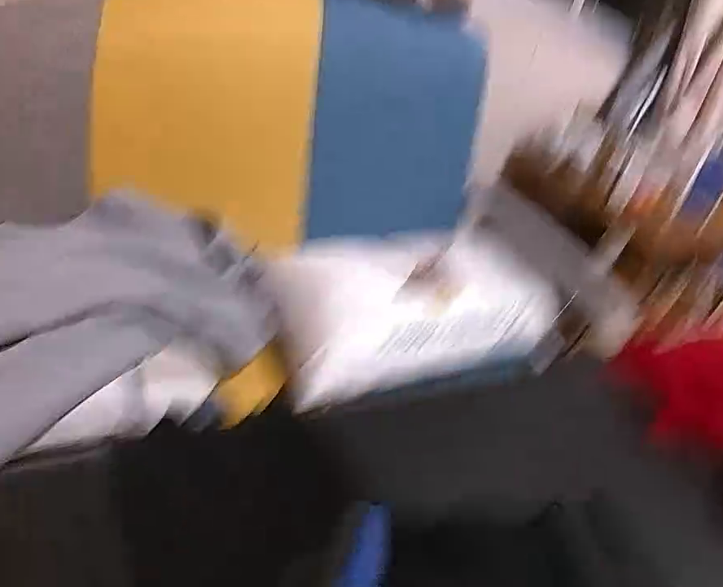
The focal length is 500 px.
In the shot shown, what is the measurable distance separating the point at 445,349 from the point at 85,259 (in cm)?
55.3

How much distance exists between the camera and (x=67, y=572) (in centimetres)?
29.7

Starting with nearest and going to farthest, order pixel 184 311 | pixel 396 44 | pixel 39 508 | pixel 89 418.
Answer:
pixel 39 508 < pixel 89 418 < pixel 184 311 < pixel 396 44

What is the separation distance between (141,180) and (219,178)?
13.6 centimetres

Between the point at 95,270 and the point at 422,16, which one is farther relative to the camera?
the point at 422,16

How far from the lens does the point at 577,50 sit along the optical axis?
1.305m

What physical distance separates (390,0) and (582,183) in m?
0.735

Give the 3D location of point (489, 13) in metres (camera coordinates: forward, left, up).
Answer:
(1.159, -0.292, 0.754)

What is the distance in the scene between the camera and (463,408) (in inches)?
20.00

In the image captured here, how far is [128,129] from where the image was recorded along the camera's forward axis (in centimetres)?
73.5

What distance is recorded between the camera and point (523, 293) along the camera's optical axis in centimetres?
85.6

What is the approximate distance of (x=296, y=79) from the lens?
818 millimetres

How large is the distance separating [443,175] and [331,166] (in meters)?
0.244

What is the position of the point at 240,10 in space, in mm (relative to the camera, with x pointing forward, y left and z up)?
(740, 222, 478)

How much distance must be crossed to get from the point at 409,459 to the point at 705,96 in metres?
1.574

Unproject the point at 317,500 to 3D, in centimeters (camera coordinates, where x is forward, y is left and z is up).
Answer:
(39.0, 4.1, -16.7)

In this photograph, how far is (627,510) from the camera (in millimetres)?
415

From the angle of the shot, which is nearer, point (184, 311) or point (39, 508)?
point (39, 508)

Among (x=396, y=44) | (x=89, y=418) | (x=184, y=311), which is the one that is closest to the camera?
(x=89, y=418)

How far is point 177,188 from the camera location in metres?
0.807

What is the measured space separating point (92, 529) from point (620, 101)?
5.496ft

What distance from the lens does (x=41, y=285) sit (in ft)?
1.975
